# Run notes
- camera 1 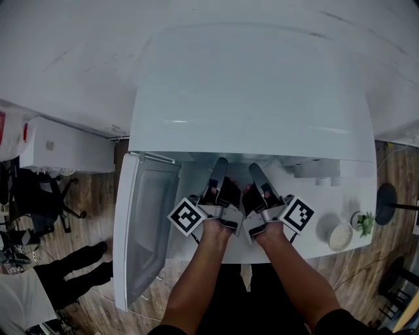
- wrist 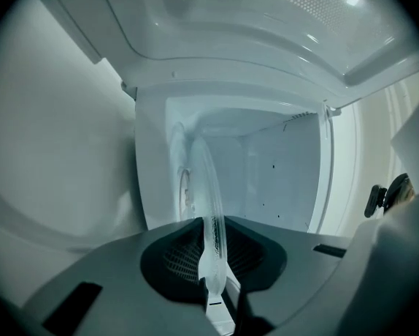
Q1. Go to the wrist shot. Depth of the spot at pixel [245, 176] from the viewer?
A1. 12.8 inches.

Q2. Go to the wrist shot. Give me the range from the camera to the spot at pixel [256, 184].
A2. 10.7 inches.

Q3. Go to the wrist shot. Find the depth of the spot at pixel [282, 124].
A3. 6.5 inches.

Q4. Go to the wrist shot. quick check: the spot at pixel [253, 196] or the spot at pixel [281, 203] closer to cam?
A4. The spot at pixel [281, 203].

